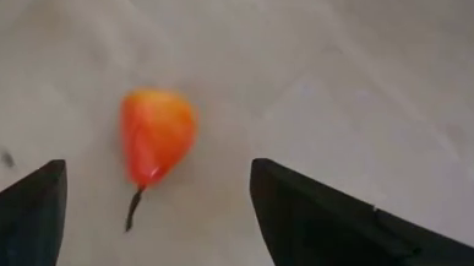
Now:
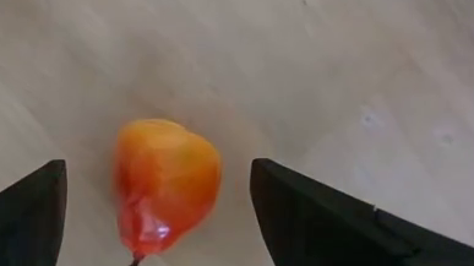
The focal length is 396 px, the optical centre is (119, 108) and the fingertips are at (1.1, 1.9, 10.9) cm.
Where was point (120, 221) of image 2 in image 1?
[127, 163]
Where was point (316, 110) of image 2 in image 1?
[264, 82]
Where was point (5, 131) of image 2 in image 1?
[43, 107]
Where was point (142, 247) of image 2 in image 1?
[143, 179]
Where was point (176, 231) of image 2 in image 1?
[168, 165]
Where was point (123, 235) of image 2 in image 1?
[129, 173]
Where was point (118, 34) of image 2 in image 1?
[122, 35]
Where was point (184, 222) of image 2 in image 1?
[172, 159]
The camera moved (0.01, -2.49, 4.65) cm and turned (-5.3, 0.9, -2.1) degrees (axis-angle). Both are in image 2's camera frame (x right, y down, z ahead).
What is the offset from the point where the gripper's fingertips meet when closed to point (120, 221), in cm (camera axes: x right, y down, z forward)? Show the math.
In image 1: (127, 163)
Lens distortion: small
With the camera's turn undone = (127, 163) rotated by (5.3, -0.9, 2.1) degrees = (119, 126)
Shift in y = 126 - 221 = -95 px
Pixels from centre = 126 - 108 = 18 px
Depth = (focal length · move down - pixels from centre · move ahead) / shift = (396 · (-2.49) - 18 · 4.65) / (-95) = (-986.04 - 83.7) / (-95) = -1069.74 / (-95) = 11.3 cm
Right of the camera = (x - centre x) · depth / focal length = (120 - 119) · 11.3 / 396 = 0.0 cm
Down from the camera = (y - centre y) · depth / focal length = (221 - 108) · 11.3 / 396 = 3.2 cm
Offset = (right, down, depth) - fingertips = (0.0, 3.2, 11.3) - (1.1, 1.9, 10.9) = (-1.1, 1.3, 0.4) cm
Is that point where the fingertips would close? maybe
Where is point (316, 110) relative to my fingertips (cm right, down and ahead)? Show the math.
In image 1: (264, 82)
Lens distortion: small
With the camera's turn undone = (264, 82) rotated by (5.3, -0.9, 2.1) degrees = (260, 50)
Shift in y = 50 - 110 = -60 px
Pixels from centre = 50 - 108 = -58 px
Depth = (focal length · move down - pixels from centre · move ahead) / shift = (396 · (-2.49) - (-58) · 4.65) / (-60) = (-986.04 - (-269.7)) / (-60) = -716.34 / (-60) = 11.9 cm
Right of the camera = (x - centre x) · depth / focal length = (316 - 119) · 11.9 / 396 = 5.9 cm
Down from the camera = (y - centre y) · depth / focal length = (110 - 108) · 11.9 / 396 = 0.1 cm
Offset = (right, down, depth) - fingertips = (5.9, 0.1, 11.9) - (1.1, 1.9, 10.9) = (4.8, -1.8, 1.0) cm
Is that point where the fingertips would close? no
